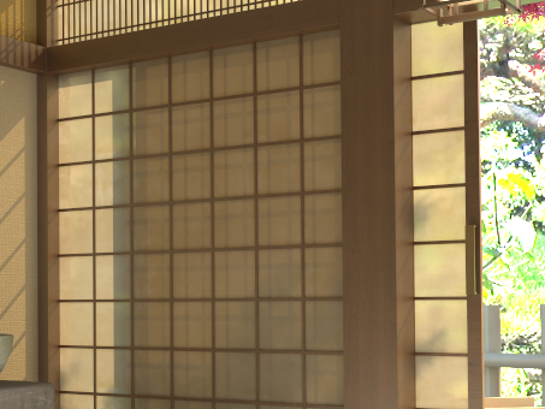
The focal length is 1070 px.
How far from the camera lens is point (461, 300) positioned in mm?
4757

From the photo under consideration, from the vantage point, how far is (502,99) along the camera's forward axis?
10.7m

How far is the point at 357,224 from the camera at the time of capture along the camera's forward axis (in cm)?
481

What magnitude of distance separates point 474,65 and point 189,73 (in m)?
1.46

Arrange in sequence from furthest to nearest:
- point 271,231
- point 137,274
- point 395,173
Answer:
point 137,274, point 271,231, point 395,173

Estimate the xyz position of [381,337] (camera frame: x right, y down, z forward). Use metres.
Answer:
(0.48, 0.59, 4.71)

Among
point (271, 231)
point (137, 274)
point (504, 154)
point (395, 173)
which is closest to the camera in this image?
point (395, 173)

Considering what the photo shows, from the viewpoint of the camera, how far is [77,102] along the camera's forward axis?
19.1 feet

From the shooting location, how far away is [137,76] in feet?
18.4

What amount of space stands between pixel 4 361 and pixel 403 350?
70.9 inches

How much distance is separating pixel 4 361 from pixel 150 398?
3.12 ft

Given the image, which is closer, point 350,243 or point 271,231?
point 350,243

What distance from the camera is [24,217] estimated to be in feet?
18.7

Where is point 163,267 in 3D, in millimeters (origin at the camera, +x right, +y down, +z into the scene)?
(-563, 325, 5453)

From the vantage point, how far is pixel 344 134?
16.0ft

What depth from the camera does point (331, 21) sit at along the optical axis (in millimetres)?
4959

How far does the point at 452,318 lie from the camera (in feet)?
15.6

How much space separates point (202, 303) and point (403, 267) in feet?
3.60

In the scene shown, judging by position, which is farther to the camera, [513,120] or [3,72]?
[513,120]

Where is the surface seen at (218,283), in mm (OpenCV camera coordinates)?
(-269, 391, 5276)

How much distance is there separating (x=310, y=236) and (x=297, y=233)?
0.07 meters

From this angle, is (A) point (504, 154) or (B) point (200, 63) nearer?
(B) point (200, 63)

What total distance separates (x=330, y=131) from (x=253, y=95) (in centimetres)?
47
